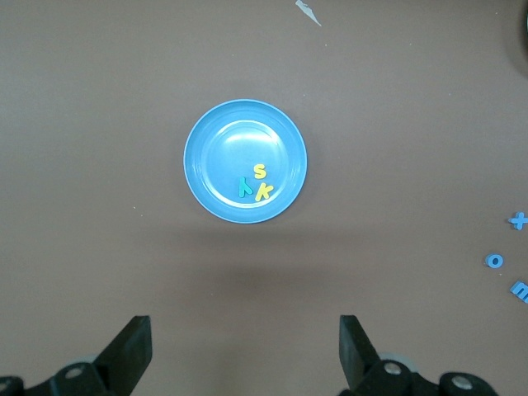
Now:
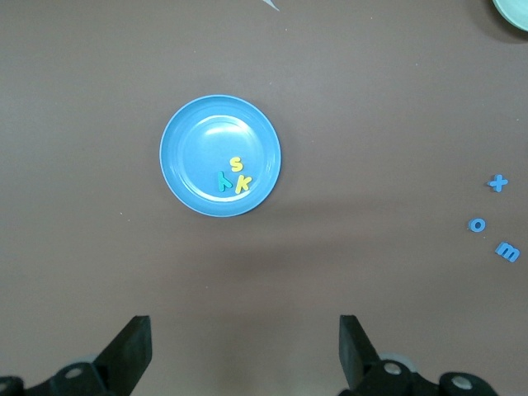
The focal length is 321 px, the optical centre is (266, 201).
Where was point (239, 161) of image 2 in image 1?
[263, 168]
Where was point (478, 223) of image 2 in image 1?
[495, 260]
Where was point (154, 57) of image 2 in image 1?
[191, 55]
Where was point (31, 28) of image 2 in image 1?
[73, 13]
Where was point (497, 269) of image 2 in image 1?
[511, 309]
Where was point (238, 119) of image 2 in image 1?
[268, 126]
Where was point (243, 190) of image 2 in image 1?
[264, 198]
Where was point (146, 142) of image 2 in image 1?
[171, 138]
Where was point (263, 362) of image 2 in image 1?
[260, 381]
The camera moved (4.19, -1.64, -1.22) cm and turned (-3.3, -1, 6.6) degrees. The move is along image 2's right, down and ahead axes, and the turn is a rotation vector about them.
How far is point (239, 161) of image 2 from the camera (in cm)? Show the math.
Same point in image 1: (263, 168)
Lens distortion: small
With the camera's turn undone = (263, 168) rotated by (3.3, 1, -6.6) degrees = (264, 149)
Shift in x = 264 − 239 = 25 px
Pixels from centre = 264 − 266 = -2 px
Depth = (focal length × move right − pixels from centre × move ahead) / shift = (321 × 4.19 − (-2) × (-1.22)) / 25 = (1344.99 − 2.44) / 25 = 1342.55 / 25 = 53.7 cm
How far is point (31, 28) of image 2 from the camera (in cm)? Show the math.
Same point in image 1: (73, 13)
Lens distortion: small
With the camera's turn undone = (73, 13) rotated by (3.3, 1, -6.6) degrees = (52, 14)
Shift in x = 52 − 31 = 21 px
Pixels from centre = 52 − 266 = -214 px
Depth = (focal length × move right − pixels from centre × move ahead) / shift = (321 × 4.19 − (-214) × (-1.22)) / 21 = (1344.99 − 261.08) / 21 = 1083.91 / 21 = 51.6 cm
